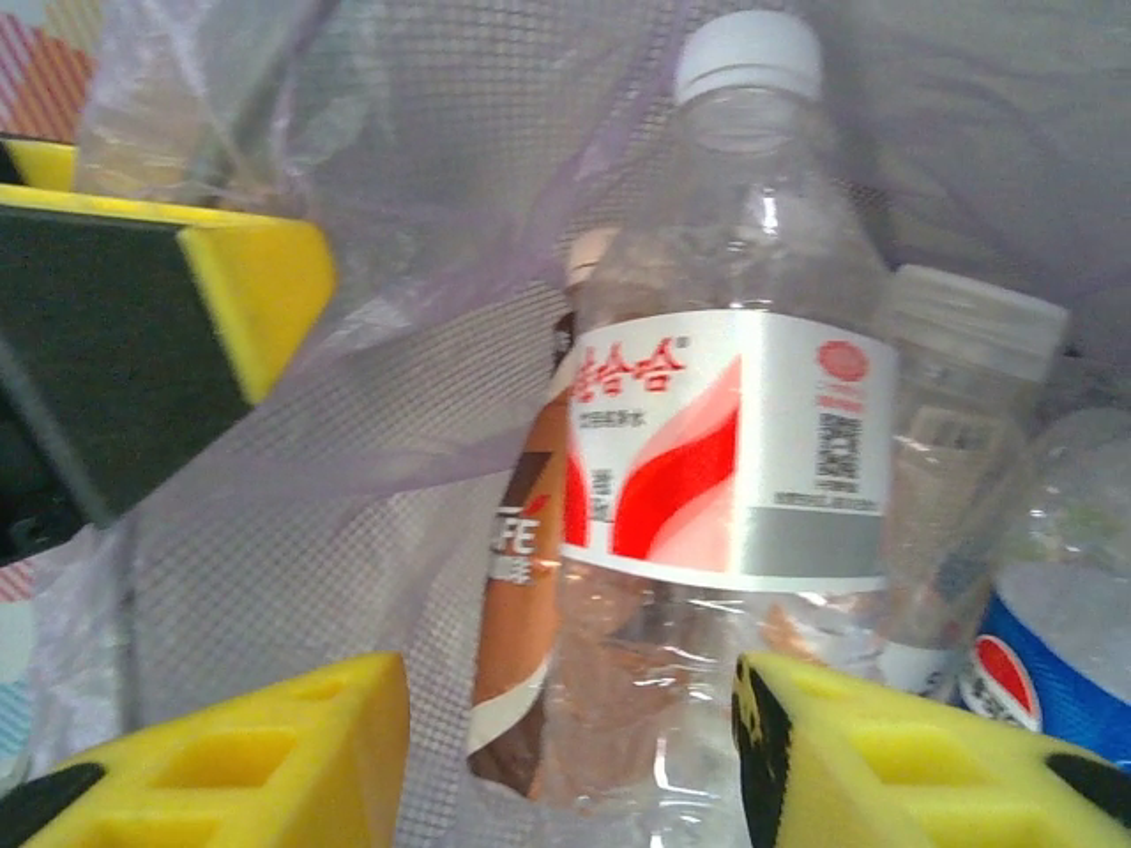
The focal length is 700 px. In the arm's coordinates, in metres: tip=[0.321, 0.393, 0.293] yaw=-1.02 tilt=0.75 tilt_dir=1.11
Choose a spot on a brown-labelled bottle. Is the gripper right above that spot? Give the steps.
Brown-labelled bottle: pixel (522, 585)
Spot straight below the gripper: (658, 648)
Offset right in the picture ≈ -0.048 m
Offset up in the picture ≈ 0.008 m
Picture right, in the arm's axes = (cos(yaw), sin(yaw)) = (cos(-1.02), sin(-1.02)) = (0.523, -0.852)
Picture up, in the arm's axes = (-sin(yaw), cos(yaw)) = (0.852, 0.523)
Move = offset right * picture right + offset up * picture up = -0.048 * (0.523, -0.852) + 0.008 * (0.852, 0.523) = (-0.018, 0.045) m
New position = tip + move = (0.321, 0.393) + (-0.018, 0.045) = (0.303, 0.438) m
Length of the move = sqrt((-0.018)^2 + 0.045^2) = 0.048 m
Lined up (within 0.02 m)? 0.048 >= 0.02, so no
